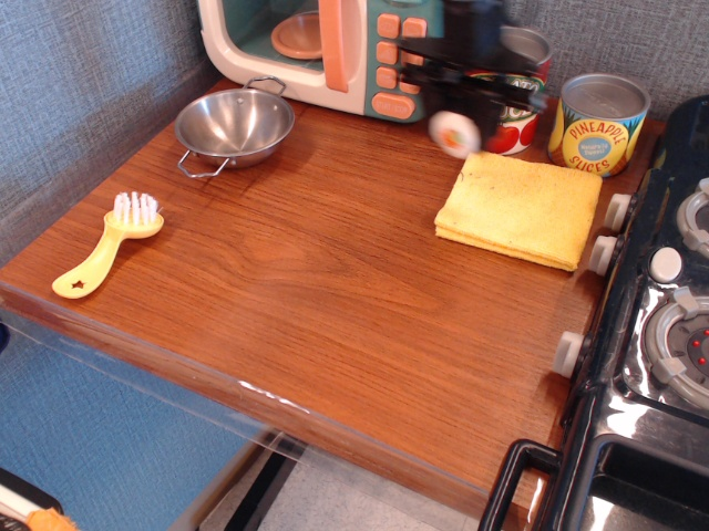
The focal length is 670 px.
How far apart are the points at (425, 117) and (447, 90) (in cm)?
2.5
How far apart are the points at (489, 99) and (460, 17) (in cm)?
5.4
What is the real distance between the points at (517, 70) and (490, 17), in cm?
3.6
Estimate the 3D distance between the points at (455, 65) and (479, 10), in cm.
4.0
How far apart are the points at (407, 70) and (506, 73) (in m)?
0.076
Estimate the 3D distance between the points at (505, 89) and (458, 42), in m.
0.042
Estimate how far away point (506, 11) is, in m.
0.420
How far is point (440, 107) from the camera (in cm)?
46.2
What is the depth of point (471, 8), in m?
0.388
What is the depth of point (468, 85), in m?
0.441
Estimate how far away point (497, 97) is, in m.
0.423
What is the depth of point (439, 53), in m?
0.437
